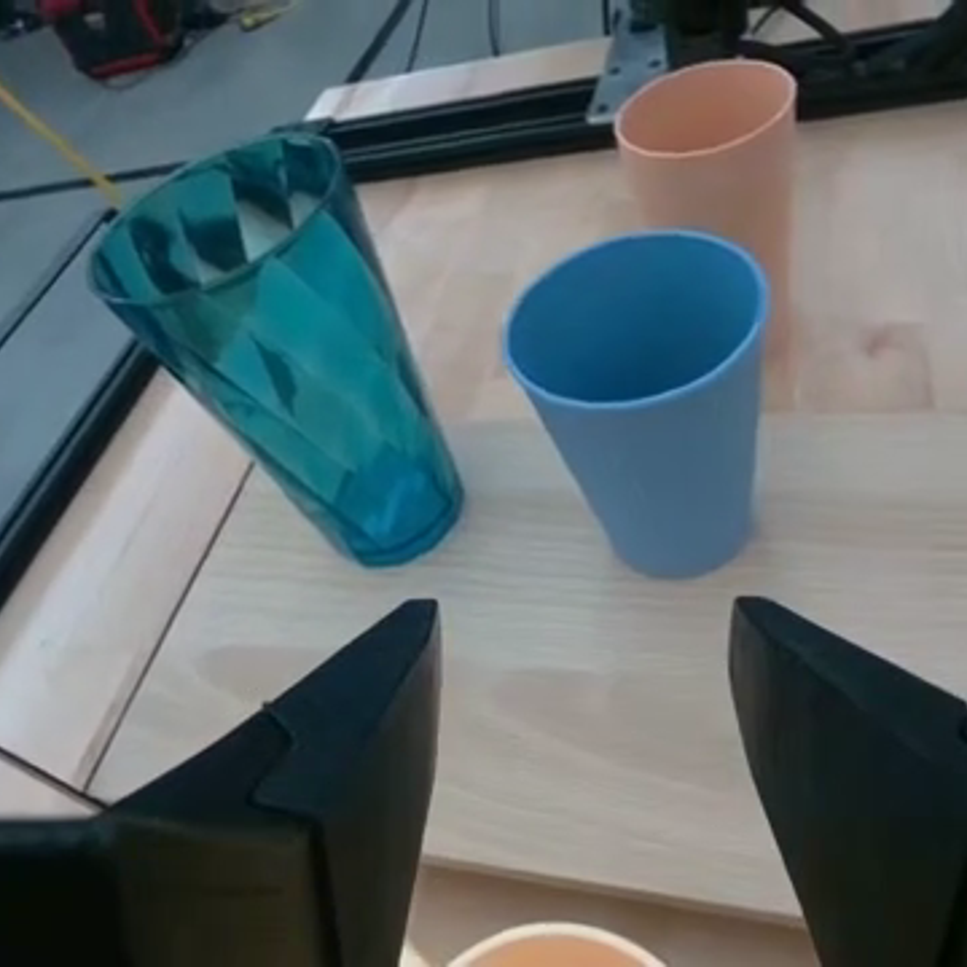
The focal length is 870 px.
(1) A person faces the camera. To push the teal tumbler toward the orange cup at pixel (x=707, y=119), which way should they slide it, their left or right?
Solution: left
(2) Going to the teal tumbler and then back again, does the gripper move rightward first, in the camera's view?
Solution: no
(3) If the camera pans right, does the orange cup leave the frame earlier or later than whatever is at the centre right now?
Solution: later
